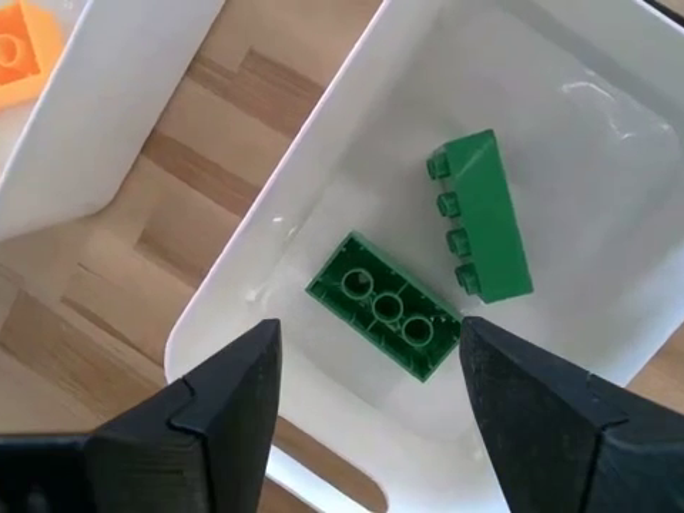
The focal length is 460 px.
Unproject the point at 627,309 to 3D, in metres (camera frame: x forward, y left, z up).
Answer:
(0.191, -0.117, -0.022)

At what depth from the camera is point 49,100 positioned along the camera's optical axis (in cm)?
14.3

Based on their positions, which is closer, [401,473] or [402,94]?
[402,94]

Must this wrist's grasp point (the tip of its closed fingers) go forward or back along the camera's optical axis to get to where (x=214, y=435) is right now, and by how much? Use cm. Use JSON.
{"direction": "back", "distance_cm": 4.7}

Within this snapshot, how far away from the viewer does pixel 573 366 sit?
7.9cm

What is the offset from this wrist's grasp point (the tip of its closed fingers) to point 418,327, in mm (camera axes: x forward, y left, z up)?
(97, -25, -13)

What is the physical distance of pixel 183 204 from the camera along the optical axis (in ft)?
0.75

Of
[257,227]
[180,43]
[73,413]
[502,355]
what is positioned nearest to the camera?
[502,355]

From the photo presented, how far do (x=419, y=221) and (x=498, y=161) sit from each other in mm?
48

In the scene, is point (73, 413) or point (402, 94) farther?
point (73, 413)

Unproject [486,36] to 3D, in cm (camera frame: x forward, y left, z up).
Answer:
(20.1, -6.3, 9.5)

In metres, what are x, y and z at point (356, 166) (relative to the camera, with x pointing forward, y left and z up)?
(0.215, -0.007, 0.042)

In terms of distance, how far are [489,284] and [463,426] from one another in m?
0.09

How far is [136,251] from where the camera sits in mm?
235

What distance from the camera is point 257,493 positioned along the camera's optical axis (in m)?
0.08

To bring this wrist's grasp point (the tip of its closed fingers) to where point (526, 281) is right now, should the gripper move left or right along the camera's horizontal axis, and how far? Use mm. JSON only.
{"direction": "right", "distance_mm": 64}

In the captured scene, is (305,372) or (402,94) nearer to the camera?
(402,94)

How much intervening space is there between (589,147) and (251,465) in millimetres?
193

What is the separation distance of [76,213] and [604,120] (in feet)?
0.78

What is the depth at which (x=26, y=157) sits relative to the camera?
149 mm

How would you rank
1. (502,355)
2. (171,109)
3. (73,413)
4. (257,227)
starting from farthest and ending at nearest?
(73,413), (171,109), (257,227), (502,355)

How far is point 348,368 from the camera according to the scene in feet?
0.76

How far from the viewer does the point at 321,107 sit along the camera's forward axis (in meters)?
0.14

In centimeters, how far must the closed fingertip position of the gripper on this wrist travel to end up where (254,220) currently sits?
5.9

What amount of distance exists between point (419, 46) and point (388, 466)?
0.20 meters

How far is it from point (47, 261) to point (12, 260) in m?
0.02

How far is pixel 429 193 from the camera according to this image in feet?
0.70
